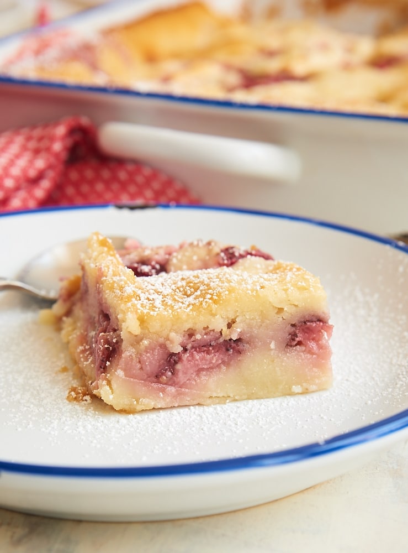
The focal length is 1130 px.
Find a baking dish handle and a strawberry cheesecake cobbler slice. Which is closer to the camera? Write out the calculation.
Baking dish handle: pixel (200, 151), depth ~ 50.8 cm
Strawberry cheesecake cobbler slice: pixel (194, 325), depth ~ 35.4 cm
Comparison: 35.4 < 50.8
Closer: strawberry cheesecake cobbler slice
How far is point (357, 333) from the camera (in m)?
0.391
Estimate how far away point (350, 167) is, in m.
0.513
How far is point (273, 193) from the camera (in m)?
0.532
